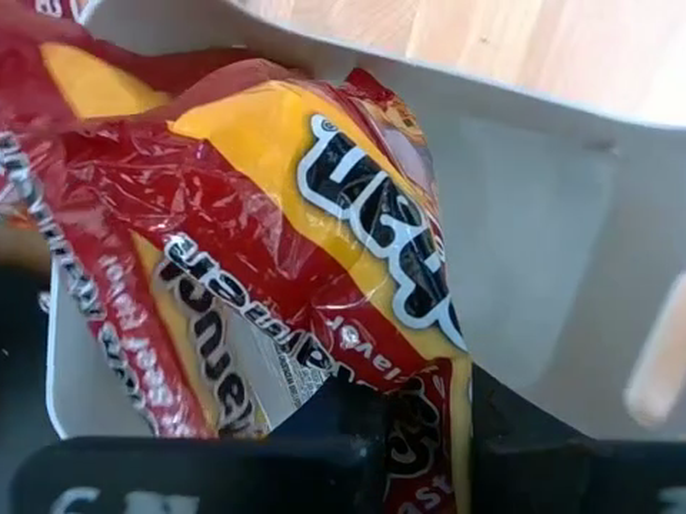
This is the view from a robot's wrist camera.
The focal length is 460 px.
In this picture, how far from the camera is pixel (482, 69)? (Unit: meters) 0.199 m.
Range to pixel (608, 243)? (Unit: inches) 8.9 in.
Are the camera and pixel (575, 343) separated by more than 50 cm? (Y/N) N.
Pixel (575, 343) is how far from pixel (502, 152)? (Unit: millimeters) 111 mm.
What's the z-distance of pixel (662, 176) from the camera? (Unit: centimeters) 21.8 cm.
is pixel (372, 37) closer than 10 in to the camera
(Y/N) Y.
